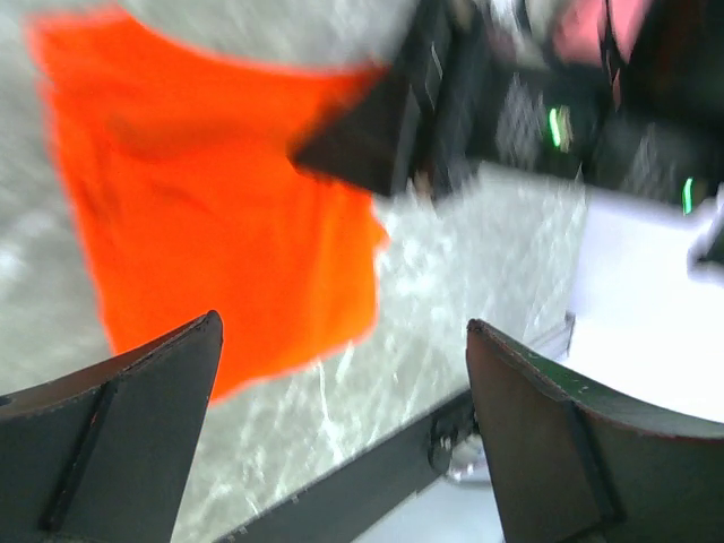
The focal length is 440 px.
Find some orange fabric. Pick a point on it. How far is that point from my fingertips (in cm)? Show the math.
Where the fingertips would meet: pixel (342, 327), depth ≈ 14.9 cm
Orange fabric: pixel (197, 215), depth ≈ 25.6 cm
Forward = object depth - fingertip depth = 25.6 - 14.9 = 10.7 cm
Right of the fingertips ≈ -8.9 cm
Down from the fingertips ≈ -5.2 cm
Straight-line distance = √(forward² + right² + down²) = √(10.7² + (-8.9)² + (-5.2)²) = 14.9 cm
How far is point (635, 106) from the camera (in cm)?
18.0
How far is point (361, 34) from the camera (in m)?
0.309
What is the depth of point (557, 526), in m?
0.080
